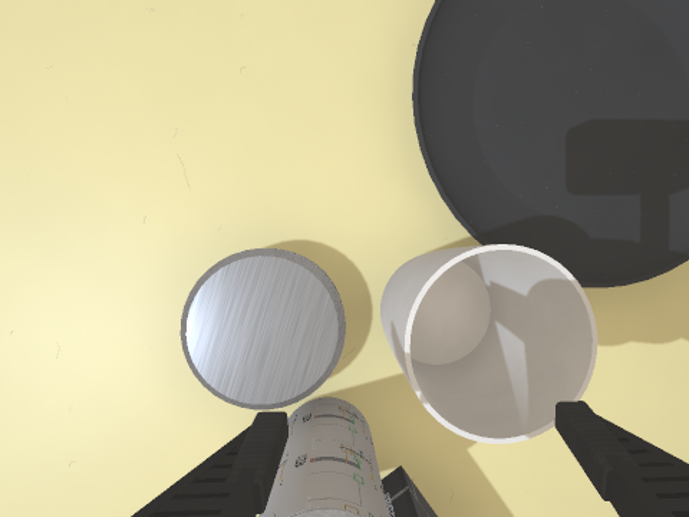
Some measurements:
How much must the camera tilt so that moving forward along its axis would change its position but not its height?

88 deg.

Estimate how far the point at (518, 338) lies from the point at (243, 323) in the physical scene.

143mm.

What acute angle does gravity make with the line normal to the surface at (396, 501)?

90 deg.

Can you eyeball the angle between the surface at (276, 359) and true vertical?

90 deg.

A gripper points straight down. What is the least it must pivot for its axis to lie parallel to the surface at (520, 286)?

1 deg.

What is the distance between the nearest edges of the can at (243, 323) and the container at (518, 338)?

20mm.

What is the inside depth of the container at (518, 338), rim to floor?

112mm.

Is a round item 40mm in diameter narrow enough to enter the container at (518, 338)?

Yes.

